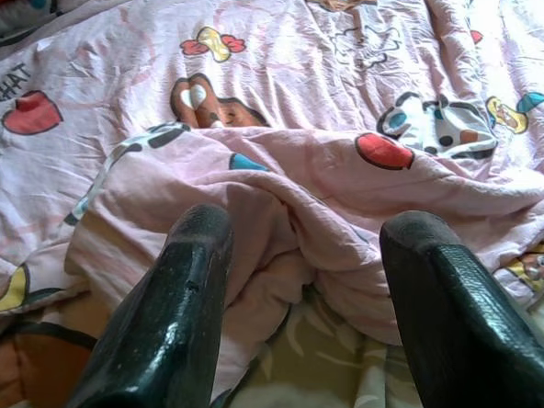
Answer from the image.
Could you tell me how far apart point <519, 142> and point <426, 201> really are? Looks like 9 inches.
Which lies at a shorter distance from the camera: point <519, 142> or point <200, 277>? Looks like point <200, 277>.
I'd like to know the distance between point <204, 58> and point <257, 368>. 18 inches
